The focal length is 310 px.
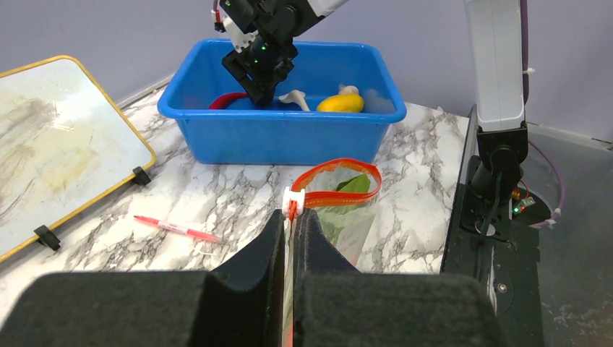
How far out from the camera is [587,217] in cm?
51.1

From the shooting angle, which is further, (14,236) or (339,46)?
(339,46)

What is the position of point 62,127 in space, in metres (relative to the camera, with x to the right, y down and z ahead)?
(-0.364, -0.074, 0.456)

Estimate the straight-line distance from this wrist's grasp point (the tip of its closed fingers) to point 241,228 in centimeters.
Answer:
33.7

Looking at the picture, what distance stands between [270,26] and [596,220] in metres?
0.61

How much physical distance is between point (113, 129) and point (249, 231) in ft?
0.91

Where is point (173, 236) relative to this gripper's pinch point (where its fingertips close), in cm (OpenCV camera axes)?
(-18.9, 6.6, 30.3)

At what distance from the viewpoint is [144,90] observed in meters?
0.76

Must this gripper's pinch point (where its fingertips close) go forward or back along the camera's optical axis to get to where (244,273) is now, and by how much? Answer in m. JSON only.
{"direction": "back", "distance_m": 0.074}

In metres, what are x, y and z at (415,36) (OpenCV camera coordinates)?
(0.245, -0.326, 0.719)

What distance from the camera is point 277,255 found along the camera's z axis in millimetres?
90

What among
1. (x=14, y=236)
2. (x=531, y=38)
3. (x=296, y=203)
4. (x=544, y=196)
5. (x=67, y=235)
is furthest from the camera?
(x=531, y=38)

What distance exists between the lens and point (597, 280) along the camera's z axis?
42.6 cm

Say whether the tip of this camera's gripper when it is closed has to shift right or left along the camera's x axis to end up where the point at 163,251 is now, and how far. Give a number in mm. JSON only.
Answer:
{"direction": "left", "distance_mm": 195}

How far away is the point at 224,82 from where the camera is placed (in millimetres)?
724

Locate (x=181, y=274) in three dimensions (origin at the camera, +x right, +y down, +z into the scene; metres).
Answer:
(-0.014, 0.010, 0.034)

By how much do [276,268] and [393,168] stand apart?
0.53m

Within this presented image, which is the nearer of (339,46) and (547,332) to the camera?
(547,332)

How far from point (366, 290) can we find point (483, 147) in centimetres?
49.0

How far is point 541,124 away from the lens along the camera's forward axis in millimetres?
713

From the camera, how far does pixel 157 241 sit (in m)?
0.44

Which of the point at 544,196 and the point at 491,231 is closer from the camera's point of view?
the point at 491,231

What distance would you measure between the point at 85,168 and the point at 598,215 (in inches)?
32.26

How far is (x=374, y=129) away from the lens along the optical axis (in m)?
0.50

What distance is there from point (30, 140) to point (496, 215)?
0.70 m

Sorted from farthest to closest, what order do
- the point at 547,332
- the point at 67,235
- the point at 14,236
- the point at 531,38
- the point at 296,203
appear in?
the point at 531,38 > the point at 67,235 > the point at 14,236 > the point at 547,332 > the point at 296,203

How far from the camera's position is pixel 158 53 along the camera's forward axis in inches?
30.51
